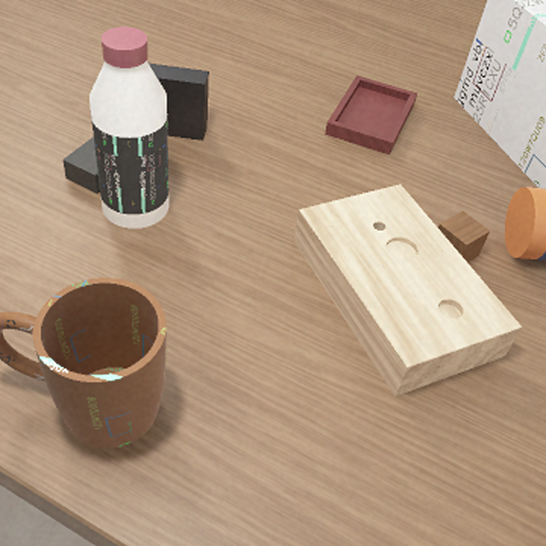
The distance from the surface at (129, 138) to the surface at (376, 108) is 29.1 cm.
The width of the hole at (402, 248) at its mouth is 2.4 cm.
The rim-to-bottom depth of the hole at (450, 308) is 0.5 cm.
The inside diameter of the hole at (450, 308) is 1.7 cm.
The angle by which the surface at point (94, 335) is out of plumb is 5 degrees.
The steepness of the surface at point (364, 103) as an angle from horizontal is 0 degrees.
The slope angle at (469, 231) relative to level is 1 degree.
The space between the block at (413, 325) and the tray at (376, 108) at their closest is 8.2 cm.
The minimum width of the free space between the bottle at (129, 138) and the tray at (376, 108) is 17.2 cm.
